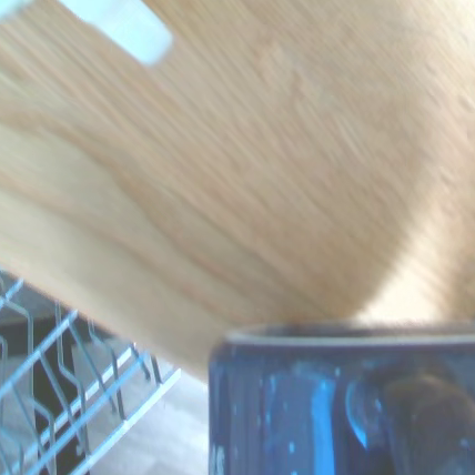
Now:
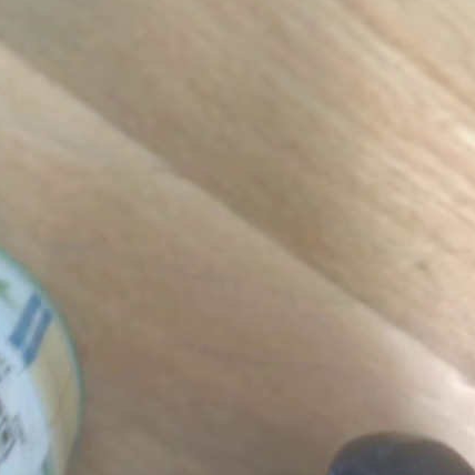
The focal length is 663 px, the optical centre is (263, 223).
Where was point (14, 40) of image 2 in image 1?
out of view
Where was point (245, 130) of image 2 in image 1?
out of view
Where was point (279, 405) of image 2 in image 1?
out of view
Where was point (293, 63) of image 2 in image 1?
out of view
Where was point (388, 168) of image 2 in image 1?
out of view
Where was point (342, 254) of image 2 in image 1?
out of view
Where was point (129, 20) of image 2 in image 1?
out of view
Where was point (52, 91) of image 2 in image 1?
out of view
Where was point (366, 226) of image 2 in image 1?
out of view
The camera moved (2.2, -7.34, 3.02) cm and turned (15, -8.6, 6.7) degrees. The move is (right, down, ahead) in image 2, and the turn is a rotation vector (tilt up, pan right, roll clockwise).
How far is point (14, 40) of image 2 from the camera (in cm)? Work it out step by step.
Match in image 1: out of view, so can't triangulate
Estimated depth ≈ 12.5 cm
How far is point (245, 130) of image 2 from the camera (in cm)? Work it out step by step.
Match in image 1: out of view, so can't triangulate
Estimated depth ≈ 13.9 cm
